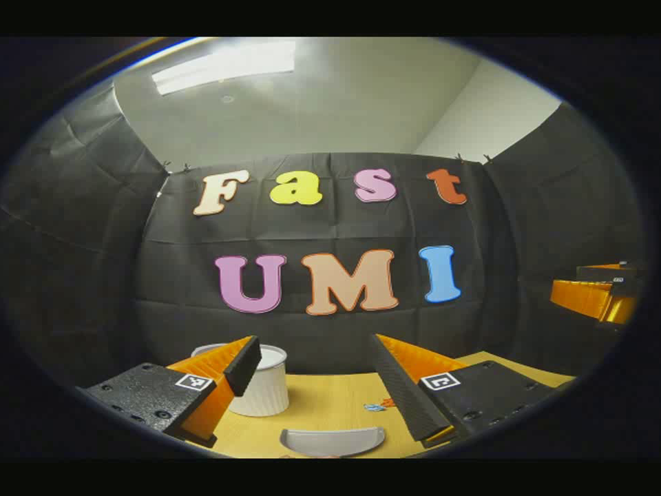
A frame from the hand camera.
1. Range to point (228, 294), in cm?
Its depth is about 61.5 cm.
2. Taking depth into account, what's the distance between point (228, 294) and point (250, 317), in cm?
Around 10.8 cm.
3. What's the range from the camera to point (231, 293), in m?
It's 0.617 m away.
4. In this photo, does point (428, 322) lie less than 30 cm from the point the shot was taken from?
No
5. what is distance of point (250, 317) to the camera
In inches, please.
About 23.7 in.
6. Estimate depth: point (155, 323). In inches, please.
22.5 in from the camera.
